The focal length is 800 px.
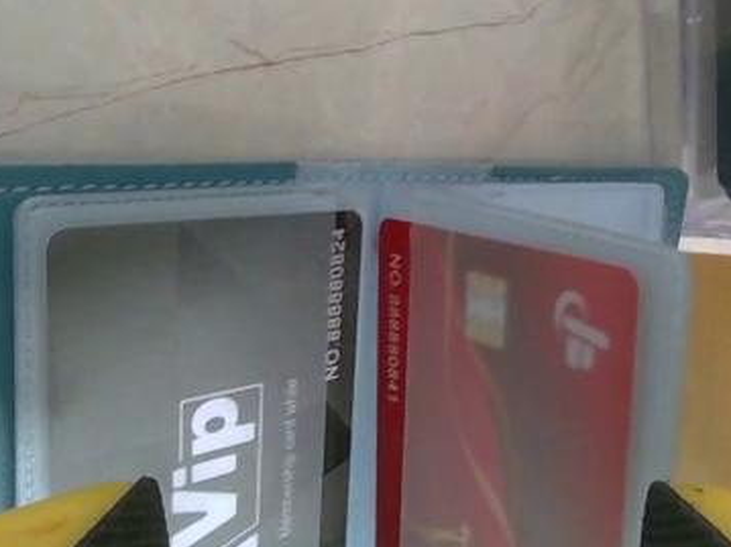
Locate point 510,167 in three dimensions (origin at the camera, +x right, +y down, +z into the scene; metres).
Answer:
(0.030, -0.022, 0.164)

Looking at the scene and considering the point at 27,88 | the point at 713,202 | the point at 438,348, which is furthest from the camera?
the point at 713,202

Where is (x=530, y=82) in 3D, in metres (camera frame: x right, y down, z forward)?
(0.034, -0.040, 0.163)

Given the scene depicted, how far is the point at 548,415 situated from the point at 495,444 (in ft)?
0.042

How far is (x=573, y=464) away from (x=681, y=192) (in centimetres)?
10.1

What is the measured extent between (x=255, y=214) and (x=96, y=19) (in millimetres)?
38

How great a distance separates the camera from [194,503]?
0.131 meters

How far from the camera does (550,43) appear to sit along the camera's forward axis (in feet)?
0.537

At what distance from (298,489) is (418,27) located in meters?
0.086

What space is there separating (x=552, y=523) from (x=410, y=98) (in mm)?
78

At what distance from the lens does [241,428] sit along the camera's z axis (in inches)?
5.27

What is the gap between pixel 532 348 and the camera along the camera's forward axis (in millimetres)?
118

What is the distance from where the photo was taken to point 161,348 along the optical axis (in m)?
0.124

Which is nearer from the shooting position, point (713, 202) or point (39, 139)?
point (39, 139)

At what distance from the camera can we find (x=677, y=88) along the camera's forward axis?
18.9 cm

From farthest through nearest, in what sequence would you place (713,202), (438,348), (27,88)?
(713,202)
(438,348)
(27,88)

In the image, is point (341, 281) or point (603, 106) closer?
point (341, 281)

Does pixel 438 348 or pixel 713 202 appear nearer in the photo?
pixel 438 348

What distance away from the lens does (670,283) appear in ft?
0.326

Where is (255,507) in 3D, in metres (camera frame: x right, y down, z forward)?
(-0.018, 0.039, 0.138)

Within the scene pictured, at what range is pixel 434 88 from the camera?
15.0 cm

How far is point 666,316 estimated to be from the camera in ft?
0.329

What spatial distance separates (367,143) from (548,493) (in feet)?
0.222
